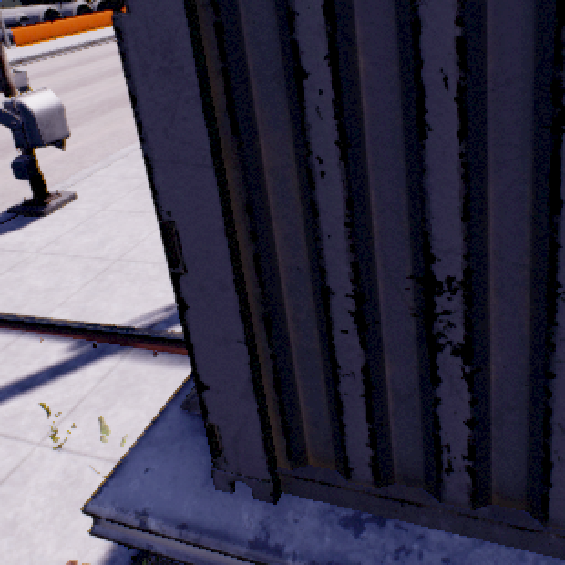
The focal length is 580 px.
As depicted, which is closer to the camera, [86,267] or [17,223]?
[86,267]

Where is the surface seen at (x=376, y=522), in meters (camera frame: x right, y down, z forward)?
(0.29, 0.70, 1.92)

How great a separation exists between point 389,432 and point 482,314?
20.5 inches

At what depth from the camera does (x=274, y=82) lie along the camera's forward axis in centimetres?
135

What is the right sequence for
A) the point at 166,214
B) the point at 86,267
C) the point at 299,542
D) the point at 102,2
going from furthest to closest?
the point at 102,2
the point at 86,267
the point at 299,542
the point at 166,214

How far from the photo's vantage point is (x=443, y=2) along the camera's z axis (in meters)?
1.07

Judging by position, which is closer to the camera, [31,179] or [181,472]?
[181,472]

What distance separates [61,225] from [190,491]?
6.87m

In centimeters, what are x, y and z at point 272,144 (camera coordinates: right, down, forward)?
(-2, -35, 144)

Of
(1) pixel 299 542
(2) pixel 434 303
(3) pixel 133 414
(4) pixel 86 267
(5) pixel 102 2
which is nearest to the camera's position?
(2) pixel 434 303

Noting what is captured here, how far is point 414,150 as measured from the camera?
4.19 feet

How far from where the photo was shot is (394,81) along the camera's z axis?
1.23 meters

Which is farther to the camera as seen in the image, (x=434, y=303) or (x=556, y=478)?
(x=556, y=478)

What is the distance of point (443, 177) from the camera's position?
1271 mm

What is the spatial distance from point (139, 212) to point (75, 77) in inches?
626

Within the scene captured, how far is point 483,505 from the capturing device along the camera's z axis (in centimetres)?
177

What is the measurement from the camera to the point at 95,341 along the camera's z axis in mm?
5696

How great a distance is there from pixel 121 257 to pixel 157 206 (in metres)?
5.74

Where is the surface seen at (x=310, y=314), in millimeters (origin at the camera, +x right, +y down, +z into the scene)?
(84, 77, 1678)

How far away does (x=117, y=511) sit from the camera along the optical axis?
2123mm

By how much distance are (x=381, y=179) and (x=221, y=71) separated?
467mm

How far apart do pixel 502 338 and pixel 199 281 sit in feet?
2.67

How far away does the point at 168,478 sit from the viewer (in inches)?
86.6
